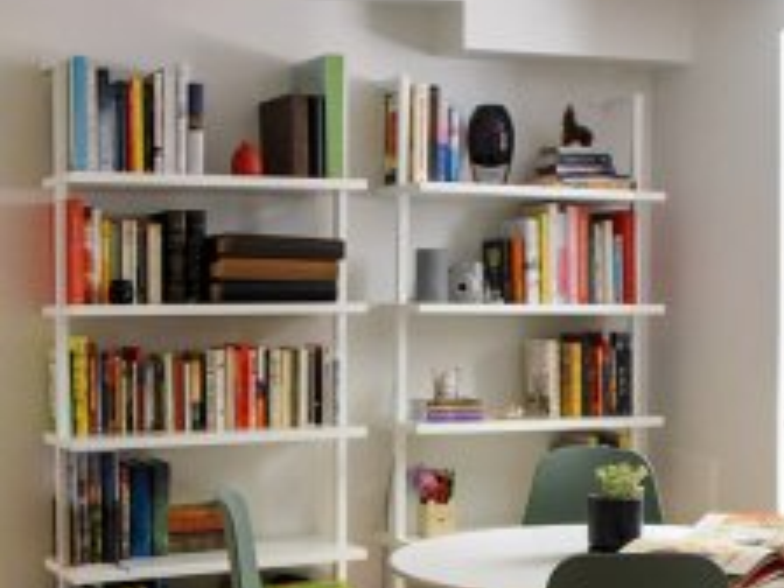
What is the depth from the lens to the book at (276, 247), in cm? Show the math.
Edges: (208, 245), (345, 250)
True size parallel to the image plane ≈ 33.7 cm
Size in pixels = √((345 - 208)² + (250 - 245)²) = 137 px
Focal length ≈ 1930 px
Distance from the camera = focal length × true size / size in pixels = 1930 × 33.7 / 137 = 474.8 cm
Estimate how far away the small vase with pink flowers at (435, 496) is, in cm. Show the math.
Edges: (431, 467), (434, 535)
True size parallel to the image plane ≈ 18.6 cm
Size in pixels = √((434 - 431)² + (535 - 467)²) = 68 px
Distance from the camera = focal length × true size / size in pixels = 1930 × 18.6 / 68 = 527.9 cm
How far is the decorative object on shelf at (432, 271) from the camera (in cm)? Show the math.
Edges: (432, 247), (432, 303)
True size parallel to the image plane ≈ 14.9 cm
Size in pixels = 303 - 247 = 56 px
Distance from the camera = focal length × true size / size in pixels = 1930 × 14.9 / 56 = 513.5 cm
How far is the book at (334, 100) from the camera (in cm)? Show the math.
Edges: (327, 53), (326, 176)
True size parallel to the image plane ≈ 30.7 cm
Size in pixels = √((327 - 326)² + (176 - 53)²) = 123 px
Distance from the camera = focal length × true size / size in pixels = 1930 × 30.7 / 123 = 481.7 cm
